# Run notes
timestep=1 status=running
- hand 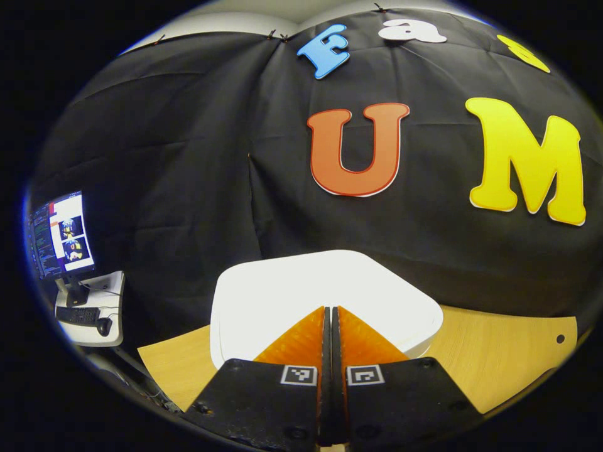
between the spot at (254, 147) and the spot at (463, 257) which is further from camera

The spot at (254, 147).

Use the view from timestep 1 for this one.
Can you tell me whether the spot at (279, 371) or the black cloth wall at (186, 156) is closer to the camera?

The spot at (279, 371).

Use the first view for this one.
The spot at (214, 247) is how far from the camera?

73.9 centimeters.

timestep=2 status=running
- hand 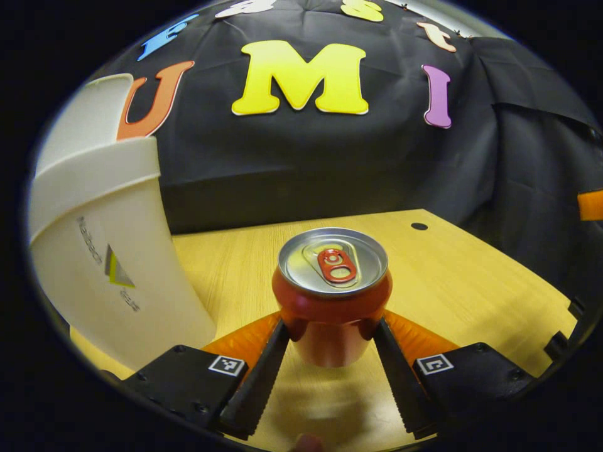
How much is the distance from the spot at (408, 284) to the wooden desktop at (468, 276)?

15.9 centimeters.

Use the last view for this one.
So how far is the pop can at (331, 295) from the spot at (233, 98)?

52.3 centimeters.

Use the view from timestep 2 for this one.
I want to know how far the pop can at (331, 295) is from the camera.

7.9 centimeters.

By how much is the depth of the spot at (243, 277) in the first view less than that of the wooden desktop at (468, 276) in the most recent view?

7.4 centimeters.

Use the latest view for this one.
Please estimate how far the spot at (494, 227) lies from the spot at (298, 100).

88.3 centimeters.

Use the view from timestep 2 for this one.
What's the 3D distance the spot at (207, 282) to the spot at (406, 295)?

37.5 centimeters.

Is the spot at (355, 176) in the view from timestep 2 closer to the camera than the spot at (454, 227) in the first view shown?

No.

